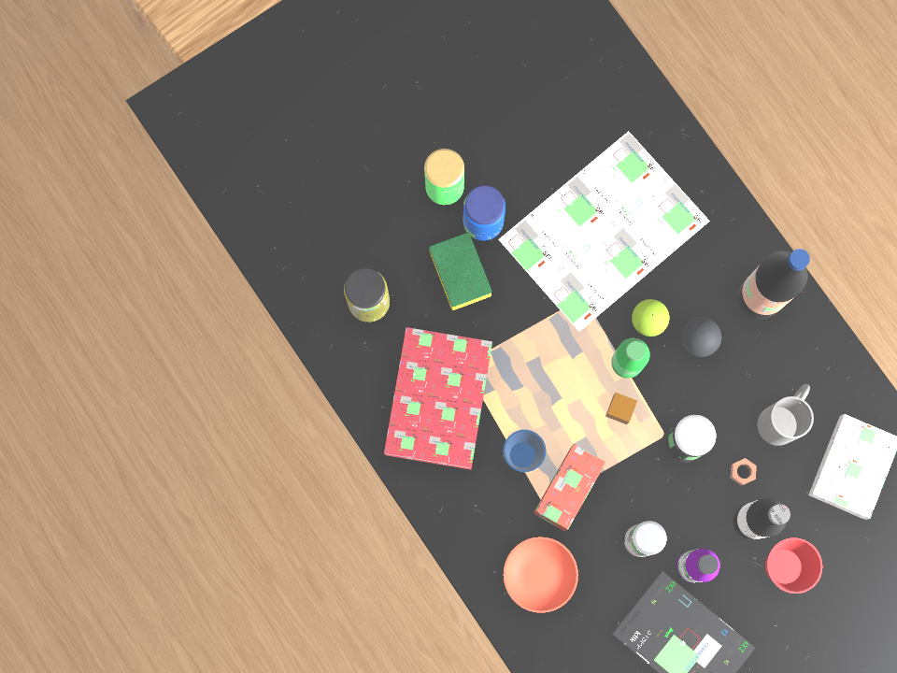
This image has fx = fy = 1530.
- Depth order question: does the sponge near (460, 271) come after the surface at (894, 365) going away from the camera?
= Nope
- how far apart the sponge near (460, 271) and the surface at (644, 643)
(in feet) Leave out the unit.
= 2.2
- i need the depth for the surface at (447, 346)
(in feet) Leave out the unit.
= 8.4
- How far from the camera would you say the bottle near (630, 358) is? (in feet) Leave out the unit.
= 8.1
